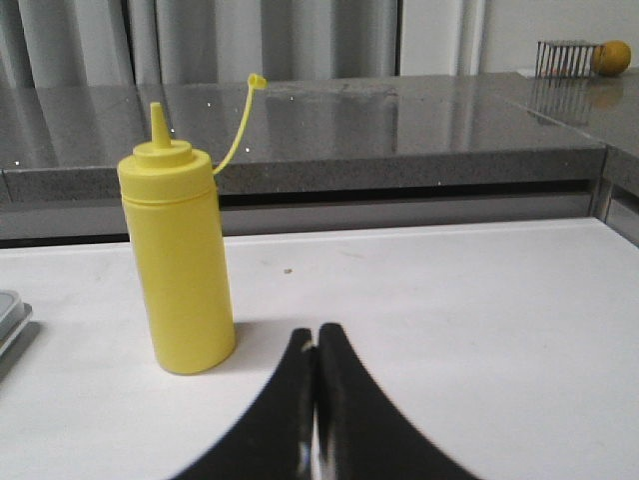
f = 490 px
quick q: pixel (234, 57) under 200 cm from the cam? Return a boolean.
true
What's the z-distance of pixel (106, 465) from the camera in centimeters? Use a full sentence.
Looking through the camera, pixel (106, 465) is about 31.1 cm away.
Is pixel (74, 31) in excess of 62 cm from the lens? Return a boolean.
true
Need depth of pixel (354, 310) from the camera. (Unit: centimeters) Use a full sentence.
By my estimate, pixel (354, 310) is 45.6 cm from the camera.
